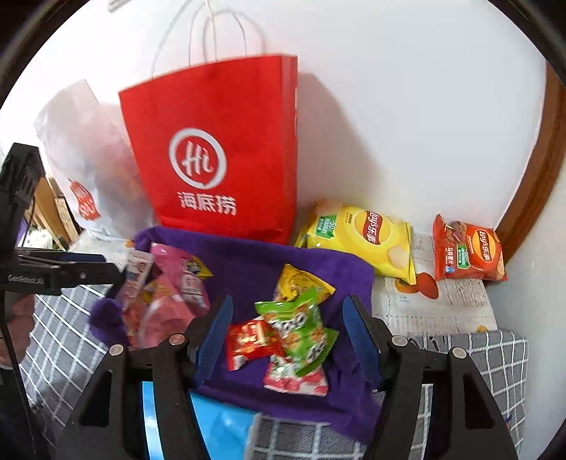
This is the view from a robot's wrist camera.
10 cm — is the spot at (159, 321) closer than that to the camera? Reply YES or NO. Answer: NO
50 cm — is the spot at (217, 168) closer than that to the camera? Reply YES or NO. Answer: YES
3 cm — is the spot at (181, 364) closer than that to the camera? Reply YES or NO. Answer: NO
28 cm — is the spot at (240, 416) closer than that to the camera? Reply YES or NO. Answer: YES
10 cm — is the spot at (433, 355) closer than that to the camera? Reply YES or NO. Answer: YES
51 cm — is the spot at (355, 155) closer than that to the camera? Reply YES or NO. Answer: YES
